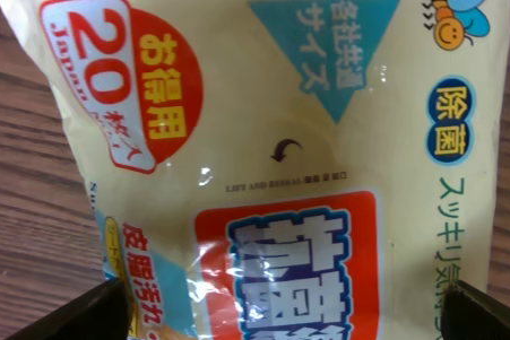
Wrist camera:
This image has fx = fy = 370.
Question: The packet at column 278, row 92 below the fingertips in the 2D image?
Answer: no

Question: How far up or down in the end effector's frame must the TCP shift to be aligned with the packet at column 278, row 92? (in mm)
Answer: up by 52mm

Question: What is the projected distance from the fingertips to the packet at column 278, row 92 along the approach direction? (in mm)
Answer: 8mm

